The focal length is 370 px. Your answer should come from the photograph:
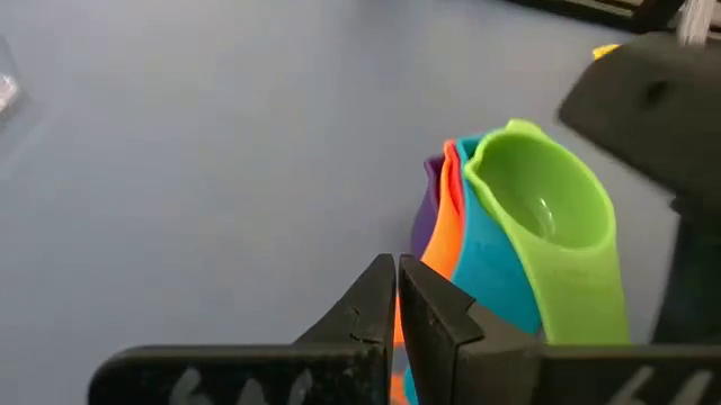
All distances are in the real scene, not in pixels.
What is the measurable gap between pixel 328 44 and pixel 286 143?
0.128m

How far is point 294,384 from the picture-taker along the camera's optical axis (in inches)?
1.41

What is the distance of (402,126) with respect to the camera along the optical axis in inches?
10.62

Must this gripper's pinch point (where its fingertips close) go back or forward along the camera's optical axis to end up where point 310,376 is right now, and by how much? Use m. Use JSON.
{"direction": "back", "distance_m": 0.074}

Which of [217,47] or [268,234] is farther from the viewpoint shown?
[217,47]

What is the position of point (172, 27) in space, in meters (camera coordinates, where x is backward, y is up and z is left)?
(-0.285, 0.141, 0.151)

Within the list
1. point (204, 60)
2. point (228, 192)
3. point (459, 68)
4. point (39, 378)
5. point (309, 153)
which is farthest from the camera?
point (459, 68)

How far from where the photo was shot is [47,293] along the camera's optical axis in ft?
0.530

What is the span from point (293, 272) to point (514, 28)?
1.278 ft

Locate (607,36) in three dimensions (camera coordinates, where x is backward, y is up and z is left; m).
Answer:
(-0.459, 0.217, -0.310)

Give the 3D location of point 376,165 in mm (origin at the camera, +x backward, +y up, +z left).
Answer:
(-241, 27, -9)

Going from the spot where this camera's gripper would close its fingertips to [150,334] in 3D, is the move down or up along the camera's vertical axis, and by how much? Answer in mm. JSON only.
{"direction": "down", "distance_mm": 38}

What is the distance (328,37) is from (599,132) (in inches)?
10.50

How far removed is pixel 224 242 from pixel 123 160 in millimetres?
79

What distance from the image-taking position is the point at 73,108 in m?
0.218

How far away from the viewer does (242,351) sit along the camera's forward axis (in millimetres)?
35

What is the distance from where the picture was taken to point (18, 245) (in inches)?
6.64

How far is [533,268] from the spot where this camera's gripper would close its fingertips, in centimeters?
5.4

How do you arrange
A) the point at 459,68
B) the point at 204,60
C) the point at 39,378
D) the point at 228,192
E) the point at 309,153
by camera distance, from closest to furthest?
the point at 39,378, the point at 228,192, the point at 309,153, the point at 204,60, the point at 459,68

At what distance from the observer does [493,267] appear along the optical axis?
5.30 inches

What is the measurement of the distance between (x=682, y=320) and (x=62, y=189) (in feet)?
0.892

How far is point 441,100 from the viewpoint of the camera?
0.300 metres

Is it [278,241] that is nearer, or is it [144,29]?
[278,241]

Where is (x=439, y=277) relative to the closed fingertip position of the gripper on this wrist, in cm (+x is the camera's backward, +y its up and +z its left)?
(2.2, 0.2, -0.8)

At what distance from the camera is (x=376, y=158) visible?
24.5cm

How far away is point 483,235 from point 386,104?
17.2 cm

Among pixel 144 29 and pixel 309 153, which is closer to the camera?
pixel 309 153
